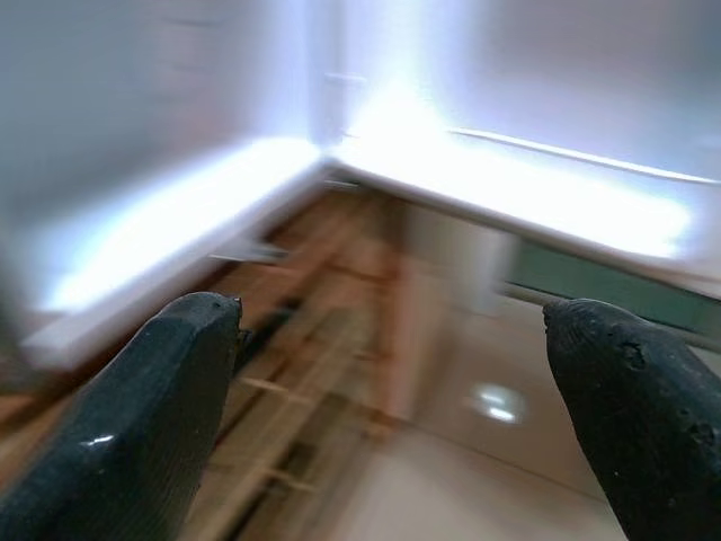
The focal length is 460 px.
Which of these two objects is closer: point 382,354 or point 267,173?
point 267,173

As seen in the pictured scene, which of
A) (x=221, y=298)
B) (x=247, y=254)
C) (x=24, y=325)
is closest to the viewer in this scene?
(x=221, y=298)

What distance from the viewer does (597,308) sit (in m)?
0.085

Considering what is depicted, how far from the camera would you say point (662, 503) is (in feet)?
0.216

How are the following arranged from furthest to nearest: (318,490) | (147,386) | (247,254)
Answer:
1. (318,490)
2. (247,254)
3. (147,386)

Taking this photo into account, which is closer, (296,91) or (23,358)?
(23,358)

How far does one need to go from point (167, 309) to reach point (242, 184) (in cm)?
38.2

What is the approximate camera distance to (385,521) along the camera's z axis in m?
0.848

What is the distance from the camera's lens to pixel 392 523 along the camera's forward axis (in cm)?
84.5

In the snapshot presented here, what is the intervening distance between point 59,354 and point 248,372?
0.776 feet

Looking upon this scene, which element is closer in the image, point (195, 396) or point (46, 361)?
point (195, 396)

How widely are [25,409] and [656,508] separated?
0.327m

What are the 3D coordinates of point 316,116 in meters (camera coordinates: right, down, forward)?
(-0.051, -0.162, 0.504)

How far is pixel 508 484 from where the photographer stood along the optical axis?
2.916 ft

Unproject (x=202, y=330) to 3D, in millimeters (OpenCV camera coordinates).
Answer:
(-26, 11, 76)

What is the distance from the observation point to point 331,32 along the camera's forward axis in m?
0.476

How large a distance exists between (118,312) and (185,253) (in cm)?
7.3

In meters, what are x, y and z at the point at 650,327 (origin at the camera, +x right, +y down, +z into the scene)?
(0.048, 0.010, 0.076)

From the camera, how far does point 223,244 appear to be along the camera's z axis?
15.98 inches

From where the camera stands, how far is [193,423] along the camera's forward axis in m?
0.073

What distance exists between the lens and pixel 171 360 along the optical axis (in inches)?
2.65

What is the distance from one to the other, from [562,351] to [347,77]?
18.34 inches
